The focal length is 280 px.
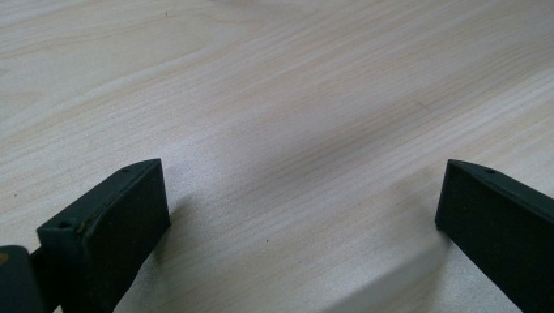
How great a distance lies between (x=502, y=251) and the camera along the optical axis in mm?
66

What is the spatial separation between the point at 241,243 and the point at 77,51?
0.397ft

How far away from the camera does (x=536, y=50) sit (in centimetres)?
13.5

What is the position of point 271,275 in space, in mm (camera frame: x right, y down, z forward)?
(-2, 39, 91)

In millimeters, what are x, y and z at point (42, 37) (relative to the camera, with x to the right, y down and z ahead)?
(-115, -59, 138)

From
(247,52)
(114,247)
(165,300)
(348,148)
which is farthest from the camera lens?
(247,52)

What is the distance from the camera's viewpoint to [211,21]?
14.3cm

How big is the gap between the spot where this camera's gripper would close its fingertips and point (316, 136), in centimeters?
1.7

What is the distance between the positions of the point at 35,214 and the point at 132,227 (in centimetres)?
5.8

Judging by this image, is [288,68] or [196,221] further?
[288,68]

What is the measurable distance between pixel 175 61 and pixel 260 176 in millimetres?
70

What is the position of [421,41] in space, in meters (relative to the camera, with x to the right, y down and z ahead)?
(0.070, -0.056, 0.137)

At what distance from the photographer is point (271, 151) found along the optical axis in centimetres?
11.1

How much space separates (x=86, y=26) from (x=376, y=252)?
0.552 feet

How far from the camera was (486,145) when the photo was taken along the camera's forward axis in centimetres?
11.2

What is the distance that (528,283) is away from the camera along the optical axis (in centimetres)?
6.0

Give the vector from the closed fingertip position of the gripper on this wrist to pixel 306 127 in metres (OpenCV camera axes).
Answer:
(0.002, -0.019, 0.002)

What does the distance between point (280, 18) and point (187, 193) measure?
3.90 inches

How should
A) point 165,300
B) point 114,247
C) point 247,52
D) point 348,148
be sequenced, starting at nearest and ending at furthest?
point 114,247, point 165,300, point 348,148, point 247,52

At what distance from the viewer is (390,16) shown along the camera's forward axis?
145mm

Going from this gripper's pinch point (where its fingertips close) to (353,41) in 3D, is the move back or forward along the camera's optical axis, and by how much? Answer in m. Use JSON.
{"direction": "forward", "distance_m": 0.024}

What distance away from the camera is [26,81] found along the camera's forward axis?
0.126 m

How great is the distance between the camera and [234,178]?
0.348ft

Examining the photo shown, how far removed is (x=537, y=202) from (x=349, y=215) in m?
0.051

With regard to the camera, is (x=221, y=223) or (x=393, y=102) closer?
(x=221, y=223)

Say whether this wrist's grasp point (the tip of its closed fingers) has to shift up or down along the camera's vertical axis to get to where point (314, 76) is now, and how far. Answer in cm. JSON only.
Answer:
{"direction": "up", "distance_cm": 4.4}

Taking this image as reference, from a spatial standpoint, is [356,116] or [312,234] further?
[356,116]
